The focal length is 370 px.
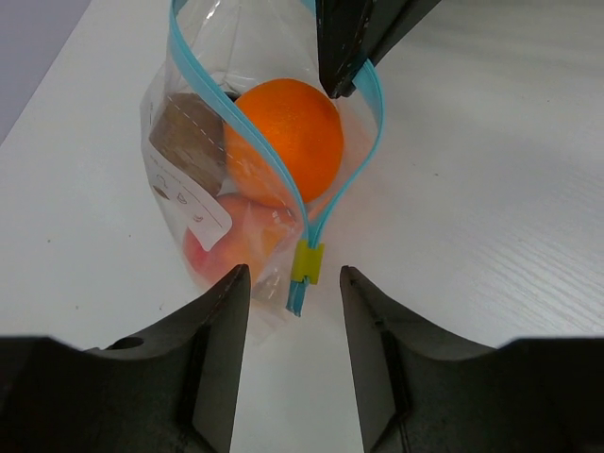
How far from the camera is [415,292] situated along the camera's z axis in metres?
0.237

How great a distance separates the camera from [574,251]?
20.7 cm

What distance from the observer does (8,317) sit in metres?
0.396

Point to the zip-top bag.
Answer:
(189,203)

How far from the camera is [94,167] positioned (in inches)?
15.35

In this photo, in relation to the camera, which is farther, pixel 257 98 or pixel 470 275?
pixel 470 275

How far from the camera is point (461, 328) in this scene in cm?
22.2

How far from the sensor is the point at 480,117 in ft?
0.796

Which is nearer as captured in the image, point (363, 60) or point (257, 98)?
point (363, 60)

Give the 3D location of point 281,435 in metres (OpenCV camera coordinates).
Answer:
(-0.015, 0.142, 0.251)

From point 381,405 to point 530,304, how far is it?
0.563 ft

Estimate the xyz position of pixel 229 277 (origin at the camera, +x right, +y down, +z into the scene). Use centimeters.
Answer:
(-2.6, 1.7, 13.0)

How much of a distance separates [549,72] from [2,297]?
55.4cm

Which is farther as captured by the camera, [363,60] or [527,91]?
[527,91]

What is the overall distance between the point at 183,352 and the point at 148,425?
14 millimetres

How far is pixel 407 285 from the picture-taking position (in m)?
0.240

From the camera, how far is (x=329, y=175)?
21.4 centimetres

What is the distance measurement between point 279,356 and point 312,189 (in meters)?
0.128

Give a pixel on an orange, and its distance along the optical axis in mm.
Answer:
(283, 142), 195 mm
